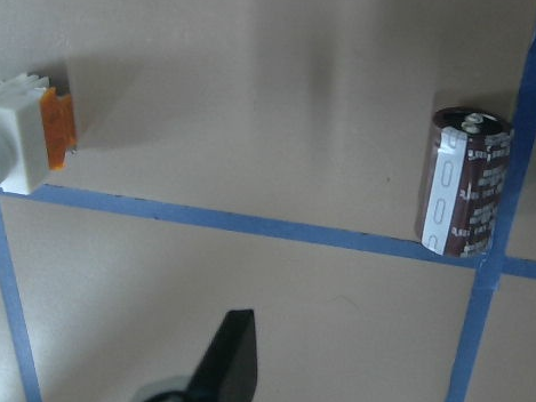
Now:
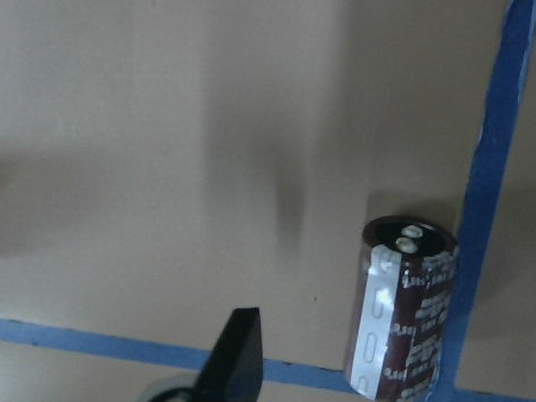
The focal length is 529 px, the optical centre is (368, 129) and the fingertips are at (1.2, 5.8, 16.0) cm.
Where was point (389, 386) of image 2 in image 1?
[455, 242]
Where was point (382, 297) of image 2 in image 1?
[450, 168]
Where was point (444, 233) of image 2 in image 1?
[500, 120]
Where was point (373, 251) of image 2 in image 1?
[443, 131]
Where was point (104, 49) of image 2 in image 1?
out of view
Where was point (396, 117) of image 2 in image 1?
[460, 21]
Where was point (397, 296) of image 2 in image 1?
[464, 166]
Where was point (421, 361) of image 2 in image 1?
[481, 223]
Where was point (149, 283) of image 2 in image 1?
[250, 167]
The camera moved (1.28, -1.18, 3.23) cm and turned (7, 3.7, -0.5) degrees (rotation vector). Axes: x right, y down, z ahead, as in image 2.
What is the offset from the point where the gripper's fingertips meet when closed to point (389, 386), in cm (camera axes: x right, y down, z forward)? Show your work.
Match in image 1: (455, 242)
Lens distortion: small
Without the rotation = (455, 242) rotated by (-7, -3.7, 0.5) degrees = (421, 311)
Parallax in y = 311 − 386 = -75 px
Pixels from centre = 311 − 129 = 182 px
Depth = (focal length × move down − pixels from centre × move ahead) ÷ parallax = (529 × (-1.18) − 182 × 3.23) ÷ (-75) = (-624.22 − 587.86) ÷ (-75) = -1212.08 ÷ (-75) = 16.2 cm
Right of the camera = (x − centre x) × depth ÷ focal length = (389 − 368) × 16.2 ÷ 529 = 0.6 cm
Down from the camera = (y − centre y) × depth ÷ focal length = (386 − 129) × 16.2 ÷ 529 = 7.9 cm
From the fingertips = (right, down, depth) − fingertips = (0.6, 7.9, 16.2) − (1.2, 5.8, 16.0) = (-0.6, 2.1, 0.2) cm
Between the fingers? no
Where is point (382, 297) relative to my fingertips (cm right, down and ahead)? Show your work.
Match in image 1: (450, 168)
Lens distortion: small
Without the rotation = (450, 168) rotated by (-7, -3.7, 0.5) degrees = (416, 234)
Parallax in y = 234 − 297 = -63 px
Pixels from centre = 234 − 129 = 105 px
Depth = (focal length × move down − pixels from centre × move ahead) ÷ parallax = (529 × (-1.18) − 105 × 3.23) ÷ (-63) = (-624.22 − 339.15) ÷ (-63) = -963.37 ÷ (-63) = 15.3 cm
Right of the camera = (x − centre x) × depth ÷ focal length = (382 − 368) × 15.3 ÷ 529 = 0.4 cm
Down from the camera = (y − centre y) × depth ÷ focal length = (297 − 129) × 15.3 ÷ 529 = 4.9 cm
From the fingertips = (right, down, depth) − fingertips = (0.4, 4.9, 15.3) − (1.2, 5.8, 16.0) = (-0.8, -0.9, -0.7) cm
Between the fingers? maybe
